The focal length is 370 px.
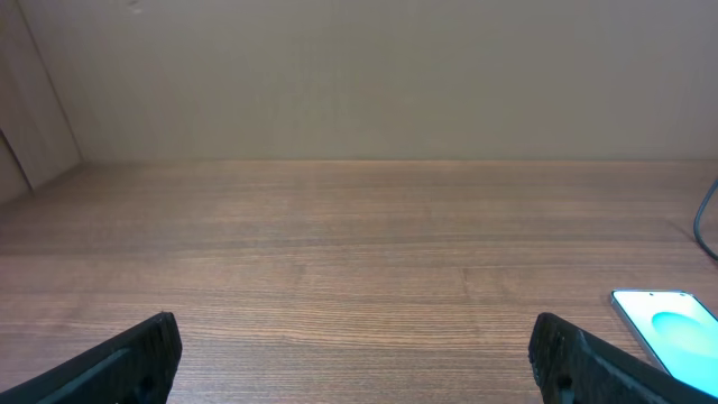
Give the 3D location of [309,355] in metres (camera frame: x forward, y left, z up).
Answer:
(0.292, 0.041, -0.122)

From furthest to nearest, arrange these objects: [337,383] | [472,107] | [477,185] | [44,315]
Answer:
1. [472,107]
2. [477,185]
3. [44,315]
4. [337,383]

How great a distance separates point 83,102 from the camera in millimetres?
622

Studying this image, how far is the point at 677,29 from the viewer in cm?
51.5

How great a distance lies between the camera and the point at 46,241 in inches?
17.56

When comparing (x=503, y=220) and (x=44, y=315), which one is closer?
(x=44, y=315)

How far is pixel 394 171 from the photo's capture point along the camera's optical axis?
0.594 metres

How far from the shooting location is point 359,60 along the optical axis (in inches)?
22.09

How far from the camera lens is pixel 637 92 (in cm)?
56.1

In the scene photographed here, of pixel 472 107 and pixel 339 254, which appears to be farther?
pixel 472 107

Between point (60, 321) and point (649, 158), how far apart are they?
83.9 centimetres

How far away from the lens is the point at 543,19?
0.518 metres

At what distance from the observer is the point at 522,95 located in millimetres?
575

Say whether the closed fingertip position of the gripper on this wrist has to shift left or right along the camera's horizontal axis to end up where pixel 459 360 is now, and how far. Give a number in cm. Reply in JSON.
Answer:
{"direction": "right", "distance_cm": 7.9}

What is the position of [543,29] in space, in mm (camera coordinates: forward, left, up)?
(525, -267, 252)

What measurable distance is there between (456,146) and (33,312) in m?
0.588

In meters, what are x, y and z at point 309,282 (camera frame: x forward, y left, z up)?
(0.369, 0.052, -0.080)

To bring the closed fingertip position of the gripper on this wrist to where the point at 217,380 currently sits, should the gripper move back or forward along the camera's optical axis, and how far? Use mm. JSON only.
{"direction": "forward", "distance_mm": 178}

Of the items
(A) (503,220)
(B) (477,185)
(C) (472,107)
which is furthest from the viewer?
(C) (472,107)

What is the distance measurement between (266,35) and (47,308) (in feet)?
1.445

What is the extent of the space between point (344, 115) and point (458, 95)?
0.609 ft

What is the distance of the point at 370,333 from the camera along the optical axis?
1.017 ft

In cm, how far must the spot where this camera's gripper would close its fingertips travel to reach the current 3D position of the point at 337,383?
20.2

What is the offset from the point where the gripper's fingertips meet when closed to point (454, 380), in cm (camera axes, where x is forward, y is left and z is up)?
(17.4, -7.2, -9.9)

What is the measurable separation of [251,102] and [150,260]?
0.310 metres

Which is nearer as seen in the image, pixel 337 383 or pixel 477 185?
pixel 337 383

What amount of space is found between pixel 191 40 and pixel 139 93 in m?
0.137
